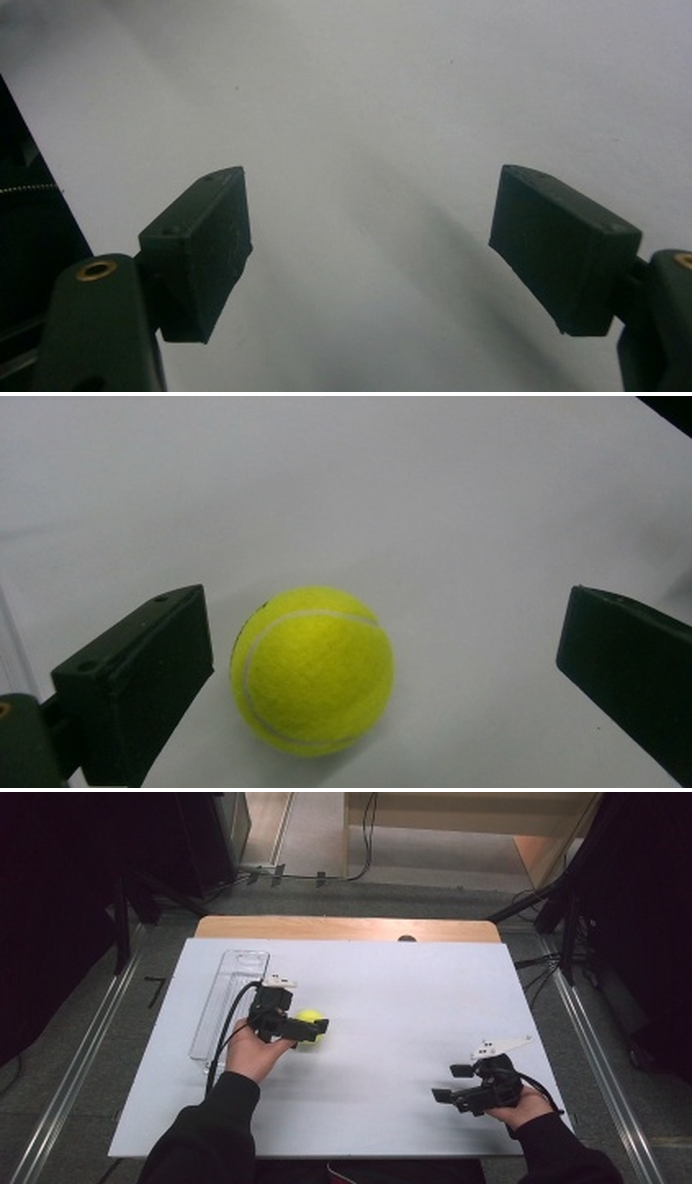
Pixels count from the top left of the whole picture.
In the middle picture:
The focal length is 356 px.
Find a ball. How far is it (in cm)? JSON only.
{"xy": [314, 669], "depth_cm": 11.8}
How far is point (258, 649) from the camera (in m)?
0.124
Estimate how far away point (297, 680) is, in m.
0.117
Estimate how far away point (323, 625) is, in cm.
12.4
